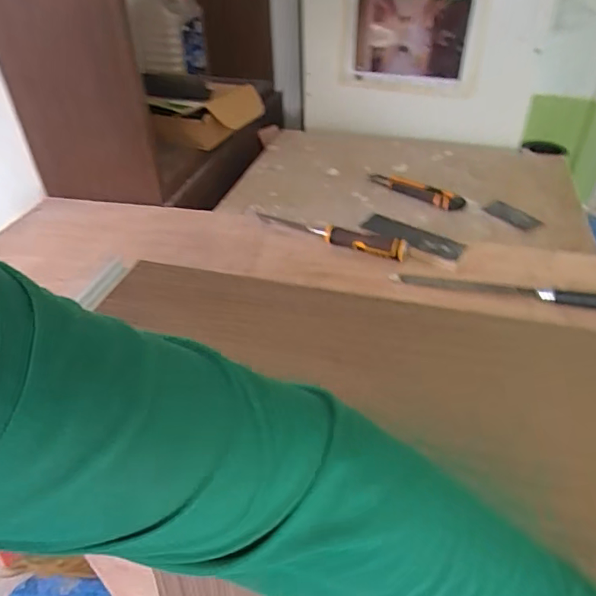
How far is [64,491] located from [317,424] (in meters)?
0.12

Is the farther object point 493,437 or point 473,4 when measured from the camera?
point 473,4

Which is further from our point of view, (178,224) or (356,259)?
(178,224)

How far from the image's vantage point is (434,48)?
40.92 inches

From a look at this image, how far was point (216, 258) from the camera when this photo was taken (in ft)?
2.55

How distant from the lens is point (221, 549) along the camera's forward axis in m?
0.23

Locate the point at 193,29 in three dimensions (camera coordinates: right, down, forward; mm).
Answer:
(-265, -686, 1231)

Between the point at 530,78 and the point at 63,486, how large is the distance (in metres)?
1.24

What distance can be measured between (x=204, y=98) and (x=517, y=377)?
0.83 meters

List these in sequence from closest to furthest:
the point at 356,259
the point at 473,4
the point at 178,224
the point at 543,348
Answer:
1. the point at 543,348
2. the point at 356,259
3. the point at 178,224
4. the point at 473,4

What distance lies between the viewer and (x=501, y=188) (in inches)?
37.39

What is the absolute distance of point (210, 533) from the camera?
217mm

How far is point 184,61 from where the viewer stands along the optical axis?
48.24 inches

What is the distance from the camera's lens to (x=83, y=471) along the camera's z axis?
0.18m

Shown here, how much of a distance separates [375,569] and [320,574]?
0.03 meters

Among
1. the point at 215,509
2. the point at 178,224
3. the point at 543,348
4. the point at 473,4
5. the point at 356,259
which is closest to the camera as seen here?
the point at 215,509

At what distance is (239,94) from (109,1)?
39.5 cm

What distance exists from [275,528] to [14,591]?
3.914 feet

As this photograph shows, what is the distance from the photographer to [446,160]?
104.6 centimetres

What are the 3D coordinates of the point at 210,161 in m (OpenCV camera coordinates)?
(-0.186, -0.292, 1.038)

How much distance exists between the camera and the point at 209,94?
1.02 meters

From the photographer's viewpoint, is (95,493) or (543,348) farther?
(543,348)

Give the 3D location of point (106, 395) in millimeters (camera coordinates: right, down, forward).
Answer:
(-75, 38, 194)
